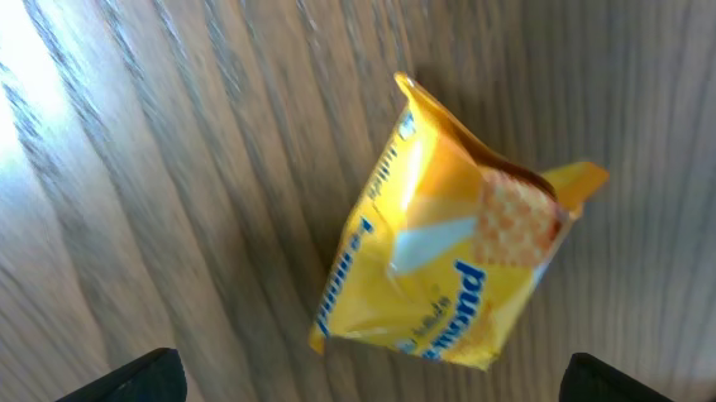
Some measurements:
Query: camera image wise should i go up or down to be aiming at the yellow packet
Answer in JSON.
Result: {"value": "up"}
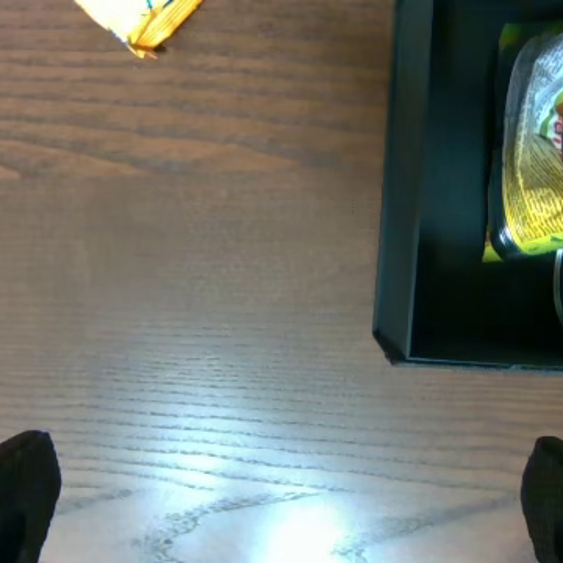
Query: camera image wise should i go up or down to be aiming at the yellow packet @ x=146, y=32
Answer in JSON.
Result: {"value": "up"}
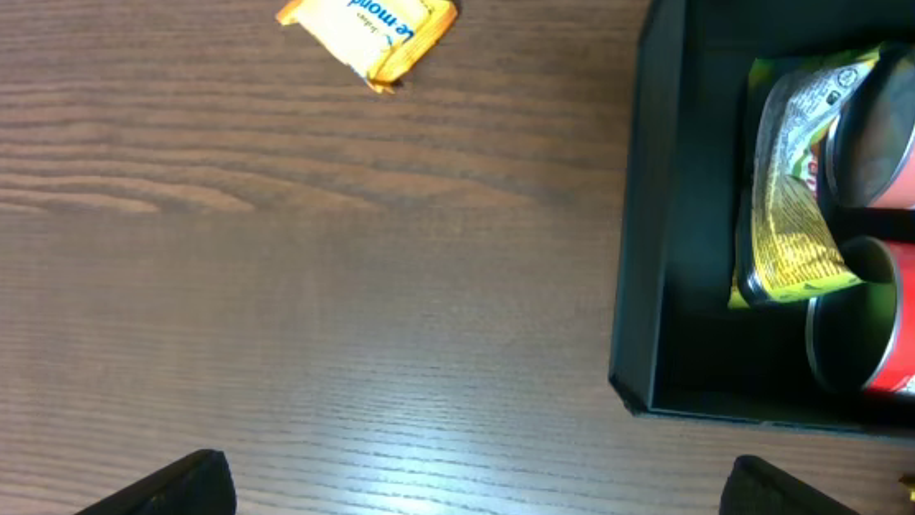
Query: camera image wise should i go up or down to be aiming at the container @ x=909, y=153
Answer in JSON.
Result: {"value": "up"}
